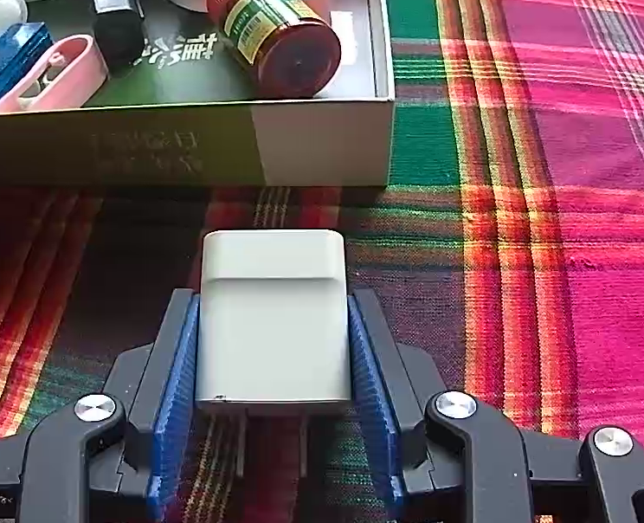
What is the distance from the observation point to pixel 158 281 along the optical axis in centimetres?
14.8

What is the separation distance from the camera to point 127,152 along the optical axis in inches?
5.85

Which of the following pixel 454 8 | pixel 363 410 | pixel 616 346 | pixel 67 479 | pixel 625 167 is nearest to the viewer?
pixel 67 479

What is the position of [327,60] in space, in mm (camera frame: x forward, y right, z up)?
(170, 3, 67)

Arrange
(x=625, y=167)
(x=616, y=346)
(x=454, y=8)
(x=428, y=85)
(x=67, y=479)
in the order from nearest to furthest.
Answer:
1. (x=67, y=479)
2. (x=616, y=346)
3. (x=625, y=167)
4. (x=428, y=85)
5. (x=454, y=8)

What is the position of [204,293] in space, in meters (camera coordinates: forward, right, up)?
(0.114, -0.025, -0.007)

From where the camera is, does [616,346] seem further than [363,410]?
Yes

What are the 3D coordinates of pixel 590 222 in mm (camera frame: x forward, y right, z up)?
(149, 83, 9)

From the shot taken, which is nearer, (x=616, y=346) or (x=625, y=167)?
(x=616, y=346)

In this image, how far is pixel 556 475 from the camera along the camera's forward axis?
0.241 ft

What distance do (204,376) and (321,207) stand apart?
69mm

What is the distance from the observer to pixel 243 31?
6.39 inches

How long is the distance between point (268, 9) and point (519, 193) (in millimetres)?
100

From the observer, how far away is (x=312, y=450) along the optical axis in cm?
12.2

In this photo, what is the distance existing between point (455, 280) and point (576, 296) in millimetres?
35

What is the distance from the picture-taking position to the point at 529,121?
172 mm

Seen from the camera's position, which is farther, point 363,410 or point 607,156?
point 607,156

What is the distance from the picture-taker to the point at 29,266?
0.15 meters

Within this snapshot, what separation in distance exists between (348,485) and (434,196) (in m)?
0.09

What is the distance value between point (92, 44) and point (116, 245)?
8.6 centimetres

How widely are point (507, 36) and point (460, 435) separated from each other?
0.18m

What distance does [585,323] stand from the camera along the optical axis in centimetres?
13.4

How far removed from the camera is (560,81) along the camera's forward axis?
0.594 feet
